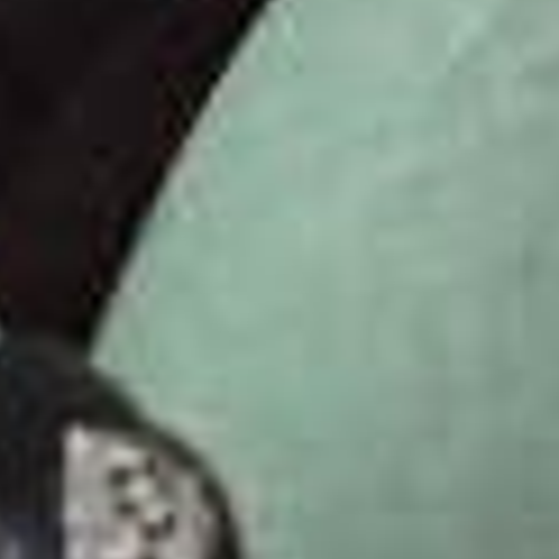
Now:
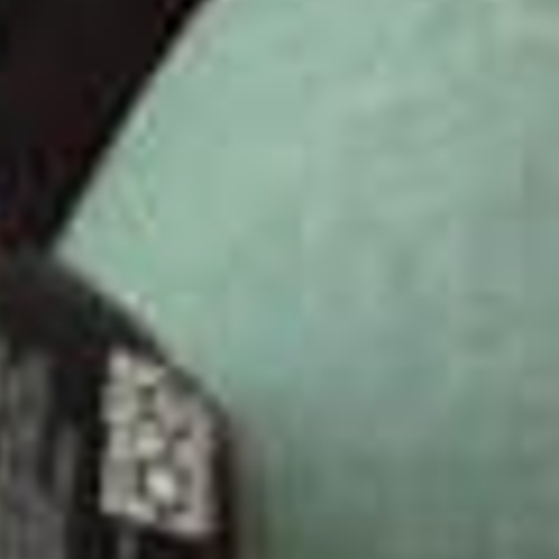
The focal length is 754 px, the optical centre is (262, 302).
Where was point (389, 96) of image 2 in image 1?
[403, 161]
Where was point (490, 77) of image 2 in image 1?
[492, 147]
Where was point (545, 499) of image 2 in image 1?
[547, 523]
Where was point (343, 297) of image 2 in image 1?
[372, 349]
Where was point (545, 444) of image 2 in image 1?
[546, 477]
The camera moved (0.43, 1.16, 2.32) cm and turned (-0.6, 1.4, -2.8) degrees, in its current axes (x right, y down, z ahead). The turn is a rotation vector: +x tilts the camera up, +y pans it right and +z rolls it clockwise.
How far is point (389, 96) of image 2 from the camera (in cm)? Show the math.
Match in image 1: (403, 161)
Lens distortion: too large to triangulate
Depth ≈ 17.5 cm
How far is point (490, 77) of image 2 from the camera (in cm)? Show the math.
Match in image 1: (492, 147)
Lens distortion: too large to triangulate
Depth ≈ 15.1 cm
